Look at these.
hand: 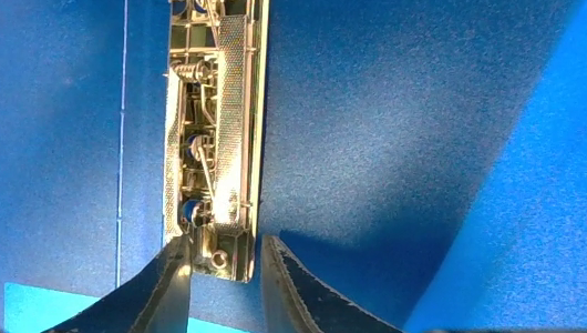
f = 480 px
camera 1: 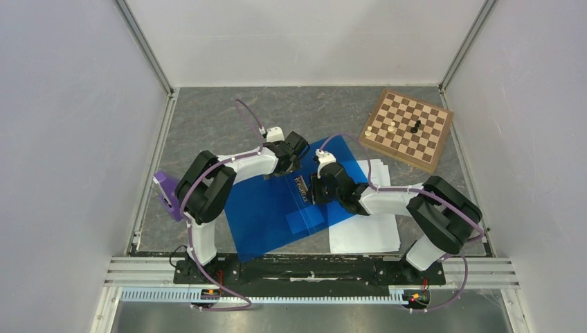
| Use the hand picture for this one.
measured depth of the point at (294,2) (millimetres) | 151 |
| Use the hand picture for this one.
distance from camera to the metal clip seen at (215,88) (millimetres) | 154 |
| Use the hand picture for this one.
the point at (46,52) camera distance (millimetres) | 175 |
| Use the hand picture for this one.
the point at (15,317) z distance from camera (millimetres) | 186 |
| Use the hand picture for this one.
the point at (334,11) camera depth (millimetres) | 149 |
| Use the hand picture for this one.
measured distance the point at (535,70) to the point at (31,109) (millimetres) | 171 |
